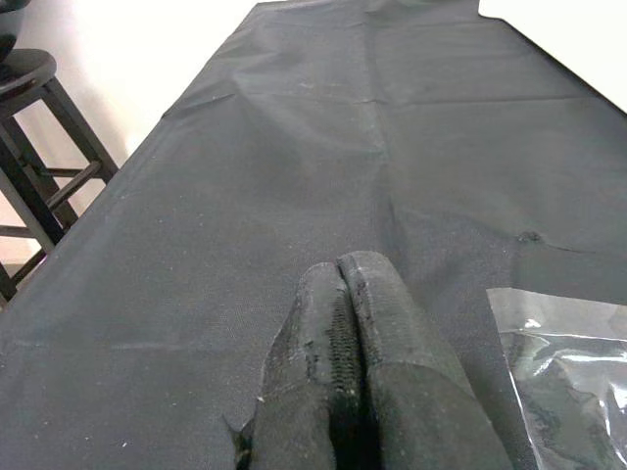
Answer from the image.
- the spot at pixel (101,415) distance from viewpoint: 15.1 centimetres.
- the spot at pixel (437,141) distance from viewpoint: 27.5 centimetres.
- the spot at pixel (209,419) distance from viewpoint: 15.1 centimetres.
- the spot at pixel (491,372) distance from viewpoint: 14.3 centimetres.
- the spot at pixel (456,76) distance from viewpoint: 35.1 centimetres.
